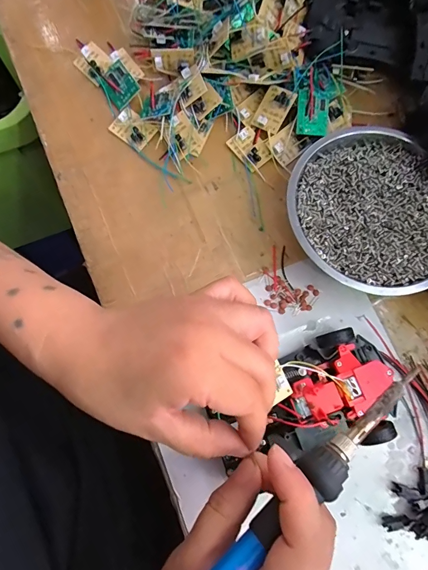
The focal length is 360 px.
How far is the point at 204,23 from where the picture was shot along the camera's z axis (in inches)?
13.77

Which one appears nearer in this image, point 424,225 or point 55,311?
point 55,311

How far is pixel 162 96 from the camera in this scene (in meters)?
0.344

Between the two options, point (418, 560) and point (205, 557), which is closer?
point (205, 557)

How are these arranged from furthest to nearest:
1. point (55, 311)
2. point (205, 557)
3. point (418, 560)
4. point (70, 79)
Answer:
point (70, 79), point (418, 560), point (55, 311), point (205, 557)

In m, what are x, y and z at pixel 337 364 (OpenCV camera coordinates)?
(0.096, 0.061, 0.278)

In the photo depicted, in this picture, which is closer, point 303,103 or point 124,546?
point 124,546

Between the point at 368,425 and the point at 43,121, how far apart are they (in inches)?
14.94

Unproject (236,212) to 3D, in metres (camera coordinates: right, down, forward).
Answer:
(0.021, -0.068, 0.332)

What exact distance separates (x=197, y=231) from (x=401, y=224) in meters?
0.170

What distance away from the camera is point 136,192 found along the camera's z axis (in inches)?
13.16

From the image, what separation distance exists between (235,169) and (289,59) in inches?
4.50

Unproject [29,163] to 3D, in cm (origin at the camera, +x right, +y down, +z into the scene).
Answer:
(-26.0, -17.1, 50.5)

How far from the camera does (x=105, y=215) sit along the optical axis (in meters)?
0.330

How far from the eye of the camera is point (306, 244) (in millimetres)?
281

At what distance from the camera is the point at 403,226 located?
0.286m

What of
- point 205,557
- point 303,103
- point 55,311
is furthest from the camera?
point 303,103

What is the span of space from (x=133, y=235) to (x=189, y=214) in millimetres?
55

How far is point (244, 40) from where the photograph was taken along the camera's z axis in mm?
343

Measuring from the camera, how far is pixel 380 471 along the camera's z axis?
0.920 feet

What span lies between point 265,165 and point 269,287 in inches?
4.72

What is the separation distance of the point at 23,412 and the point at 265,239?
0.232 metres

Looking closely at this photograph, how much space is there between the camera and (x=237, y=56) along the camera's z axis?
13.85 inches
